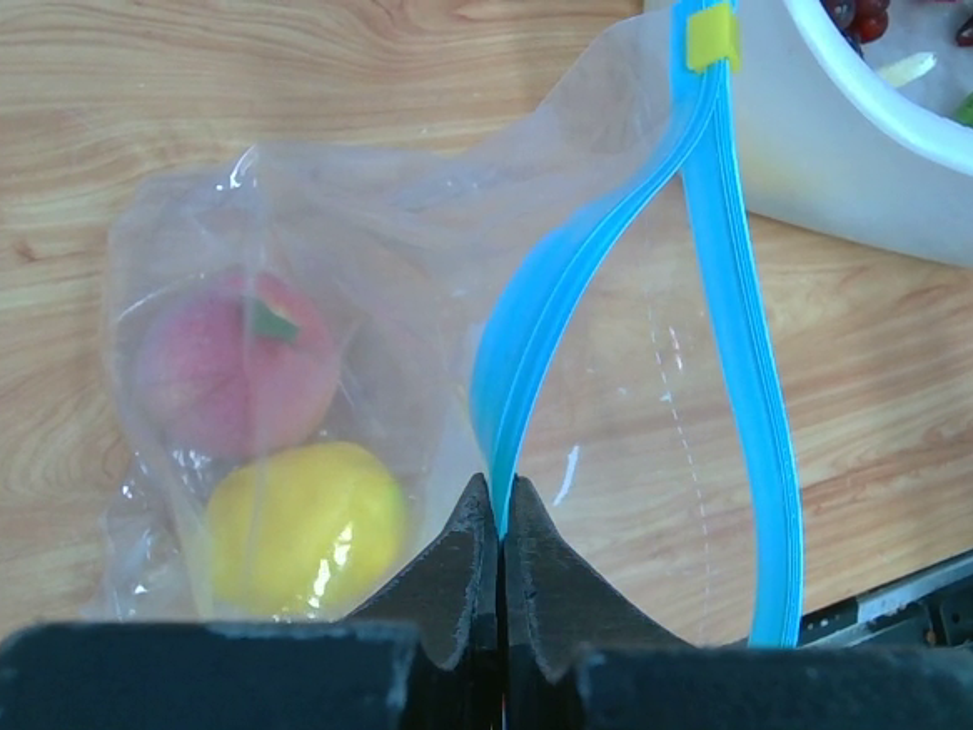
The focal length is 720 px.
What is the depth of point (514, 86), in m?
0.38
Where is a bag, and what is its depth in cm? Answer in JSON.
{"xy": [419, 254], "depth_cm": 35.2}
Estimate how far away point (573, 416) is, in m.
0.37
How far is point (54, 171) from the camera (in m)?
0.30
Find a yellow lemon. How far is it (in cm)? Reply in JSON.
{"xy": [306, 510], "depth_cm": 30.3}
